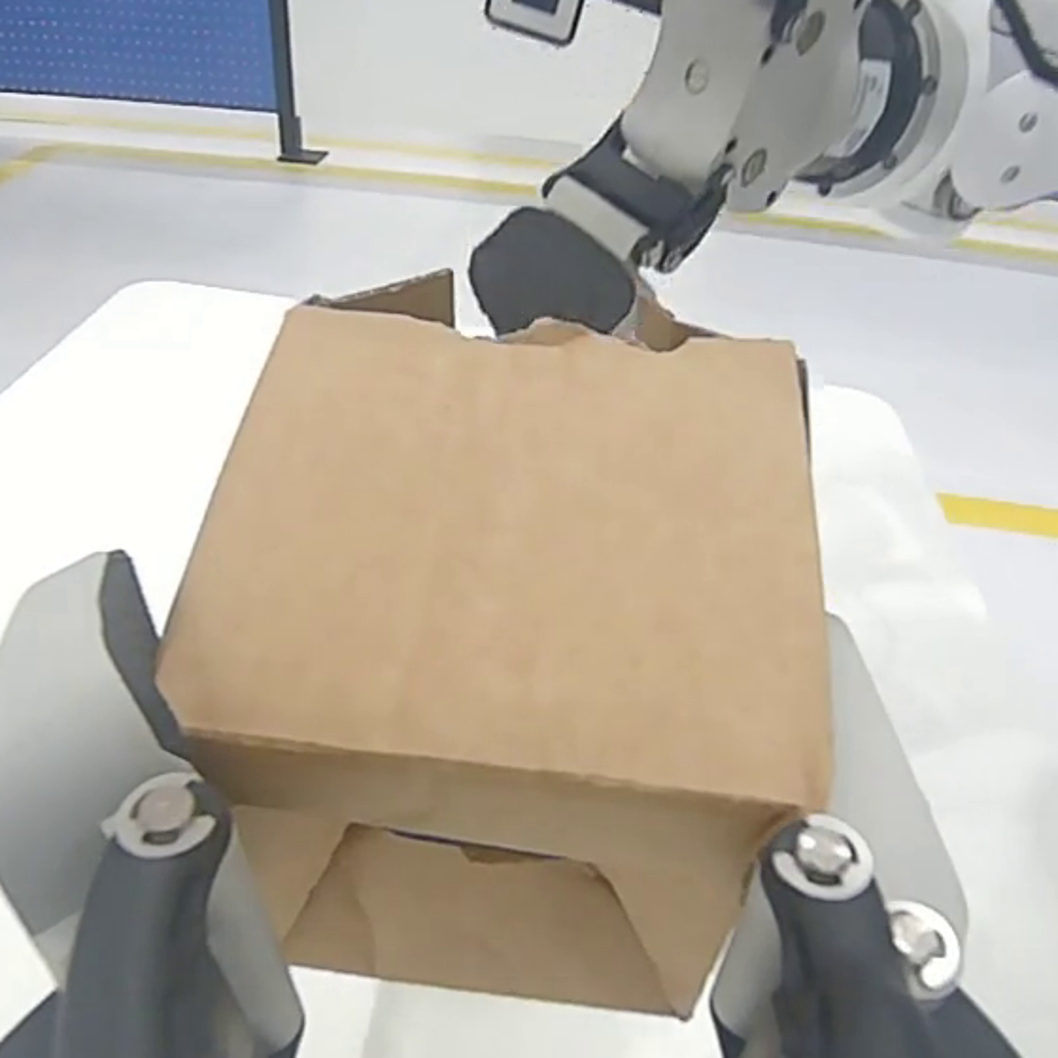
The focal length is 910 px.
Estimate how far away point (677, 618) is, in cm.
10.6
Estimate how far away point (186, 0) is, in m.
2.671
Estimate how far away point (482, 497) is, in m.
0.116
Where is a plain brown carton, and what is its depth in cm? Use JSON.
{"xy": [497, 658], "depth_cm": 10.3}
